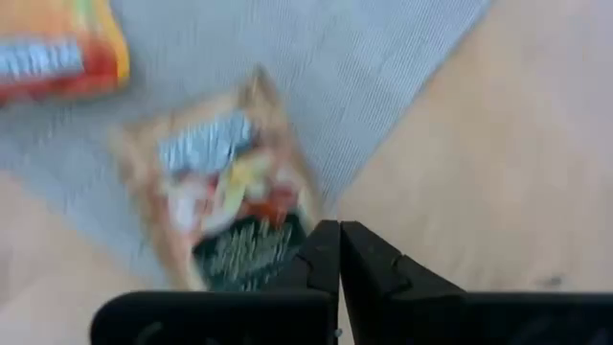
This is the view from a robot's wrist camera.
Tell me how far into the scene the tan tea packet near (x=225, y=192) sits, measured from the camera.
123 millimeters.

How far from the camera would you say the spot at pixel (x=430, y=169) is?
135 millimeters.

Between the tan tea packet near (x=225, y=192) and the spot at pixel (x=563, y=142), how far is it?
157 millimeters.

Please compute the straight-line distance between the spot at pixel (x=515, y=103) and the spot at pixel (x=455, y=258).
77 millimeters.

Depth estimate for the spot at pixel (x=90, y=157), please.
116 millimeters.

